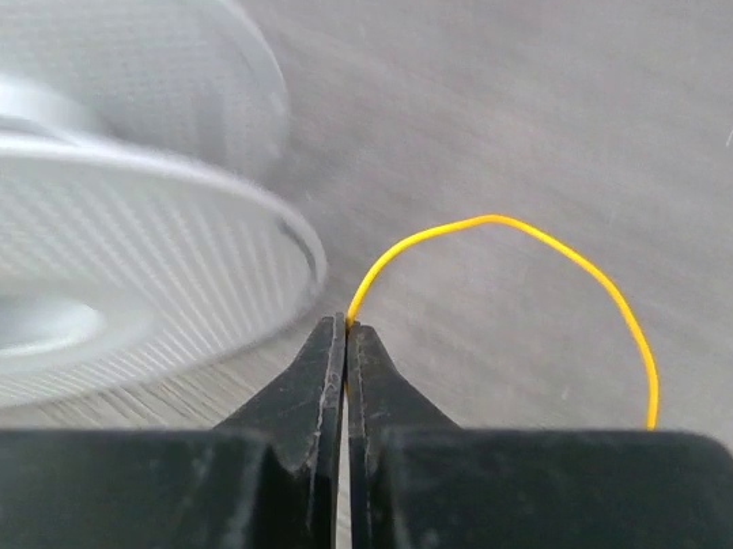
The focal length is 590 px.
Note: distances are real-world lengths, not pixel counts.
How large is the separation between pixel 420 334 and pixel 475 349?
2.4 cm

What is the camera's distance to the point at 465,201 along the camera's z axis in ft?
0.912

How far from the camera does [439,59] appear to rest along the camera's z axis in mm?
304

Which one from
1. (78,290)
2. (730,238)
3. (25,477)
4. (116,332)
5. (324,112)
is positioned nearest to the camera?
(25,477)

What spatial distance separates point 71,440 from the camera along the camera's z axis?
0.034 meters

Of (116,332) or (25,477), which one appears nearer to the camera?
(25,477)

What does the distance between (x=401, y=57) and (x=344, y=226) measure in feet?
0.324

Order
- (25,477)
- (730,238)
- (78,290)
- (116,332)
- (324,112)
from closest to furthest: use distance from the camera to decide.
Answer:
(25,477)
(78,290)
(116,332)
(730,238)
(324,112)

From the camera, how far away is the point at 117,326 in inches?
7.58

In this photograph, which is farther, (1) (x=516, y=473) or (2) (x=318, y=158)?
(2) (x=318, y=158)

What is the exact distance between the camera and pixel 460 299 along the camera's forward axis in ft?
0.865

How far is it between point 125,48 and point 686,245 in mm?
236

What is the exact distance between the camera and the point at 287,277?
0.623 ft

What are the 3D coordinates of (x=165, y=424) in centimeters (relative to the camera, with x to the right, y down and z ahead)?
(-9.0, 6.7, 26.0)

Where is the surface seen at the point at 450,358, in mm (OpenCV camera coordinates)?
(36, 36, 256)

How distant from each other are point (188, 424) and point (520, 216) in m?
0.177

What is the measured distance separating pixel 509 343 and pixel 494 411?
0.098 feet

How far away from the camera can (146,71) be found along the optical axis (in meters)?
0.173

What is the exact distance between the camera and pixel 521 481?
0.108ft

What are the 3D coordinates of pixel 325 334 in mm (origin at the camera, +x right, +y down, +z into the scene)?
(-9, 13, 130)

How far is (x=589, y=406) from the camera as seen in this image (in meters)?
0.244

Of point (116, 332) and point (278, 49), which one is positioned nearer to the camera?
point (116, 332)

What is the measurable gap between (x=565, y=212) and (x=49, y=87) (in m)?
0.212
